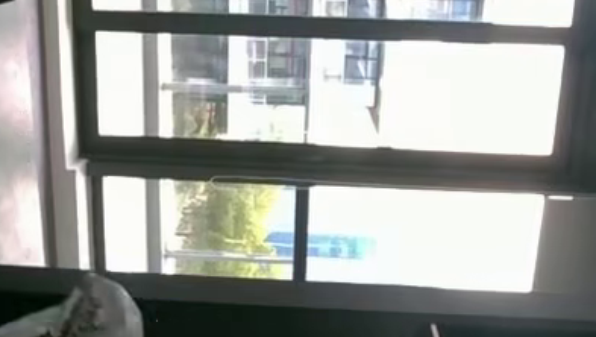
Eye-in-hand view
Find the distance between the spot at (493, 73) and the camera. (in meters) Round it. 2.5
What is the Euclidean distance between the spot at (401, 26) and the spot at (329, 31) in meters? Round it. 0.3
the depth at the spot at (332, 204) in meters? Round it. 2.7
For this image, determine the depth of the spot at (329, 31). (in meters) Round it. 2.6
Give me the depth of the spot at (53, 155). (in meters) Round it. 2.6
